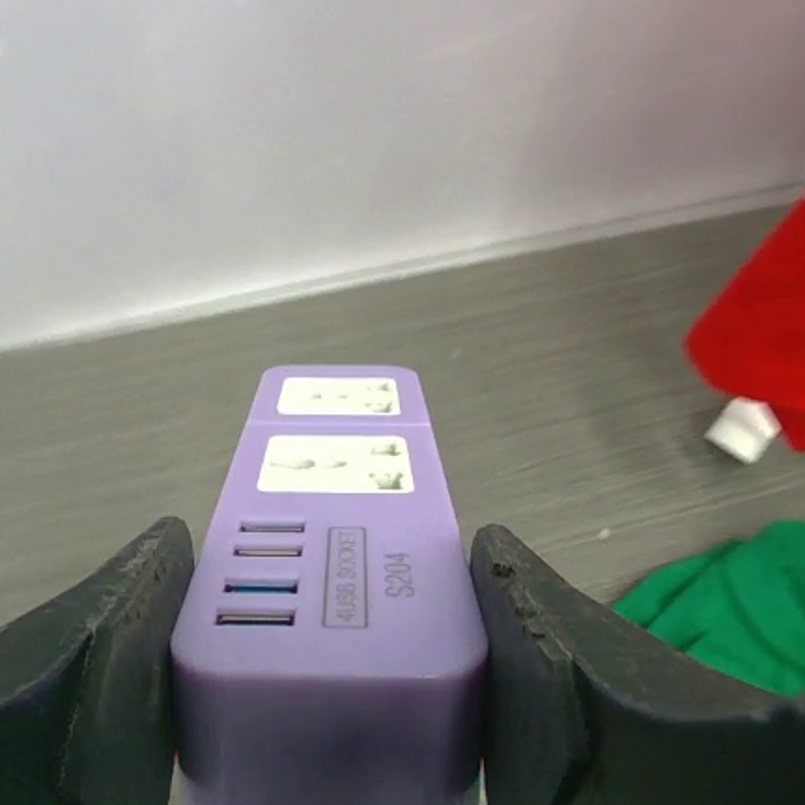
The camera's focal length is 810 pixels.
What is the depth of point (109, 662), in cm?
9.4
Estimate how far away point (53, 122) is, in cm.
41.8
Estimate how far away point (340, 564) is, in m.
0.130
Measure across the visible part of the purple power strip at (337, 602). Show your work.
Real size ≈ 4.5 cm
Endpoints: (185, 602), (475, 602)
Apparent size = 475 - 185 = 290 px
